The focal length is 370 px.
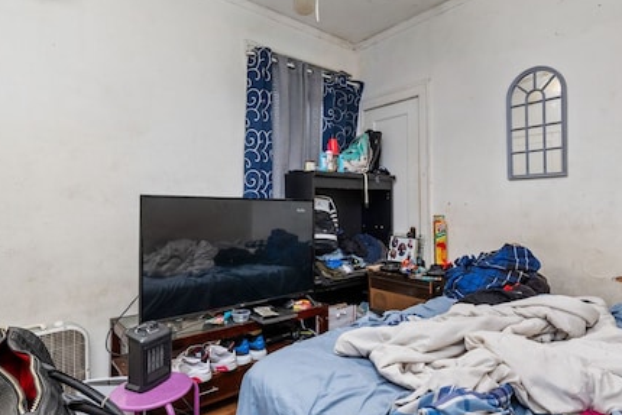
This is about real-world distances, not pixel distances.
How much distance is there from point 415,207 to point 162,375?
2035 mm

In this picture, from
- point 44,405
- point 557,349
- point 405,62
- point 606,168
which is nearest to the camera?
point 44,405

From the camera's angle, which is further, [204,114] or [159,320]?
[204,114]

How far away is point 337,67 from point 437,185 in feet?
4.43

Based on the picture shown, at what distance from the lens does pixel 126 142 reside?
2.22 m

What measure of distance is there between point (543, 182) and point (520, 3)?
1132mm

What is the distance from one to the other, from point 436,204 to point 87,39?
2.38 metres

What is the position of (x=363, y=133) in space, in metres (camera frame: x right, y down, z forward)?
(0.46, -0.62, 3.11)

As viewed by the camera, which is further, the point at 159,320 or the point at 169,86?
the point at 169,86

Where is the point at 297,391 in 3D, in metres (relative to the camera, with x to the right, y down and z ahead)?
(-0.03, 0.52, 1.05)

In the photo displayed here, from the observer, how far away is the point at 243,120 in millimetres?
2655

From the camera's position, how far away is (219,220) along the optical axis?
209cm

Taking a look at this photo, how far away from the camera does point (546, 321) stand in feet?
4.02

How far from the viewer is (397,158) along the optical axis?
301cm

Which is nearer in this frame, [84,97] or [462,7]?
[84,97]

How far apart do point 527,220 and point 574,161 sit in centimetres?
43

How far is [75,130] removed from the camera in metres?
2.07

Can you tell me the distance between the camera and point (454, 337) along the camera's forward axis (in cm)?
114

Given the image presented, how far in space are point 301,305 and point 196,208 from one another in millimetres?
881

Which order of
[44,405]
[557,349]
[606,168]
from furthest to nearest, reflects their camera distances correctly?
[606,168]
[557,349]
[44,405]

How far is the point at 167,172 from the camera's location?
7.73 ft

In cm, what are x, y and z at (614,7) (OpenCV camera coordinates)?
(160, -105, 186)

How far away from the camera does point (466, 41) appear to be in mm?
2520
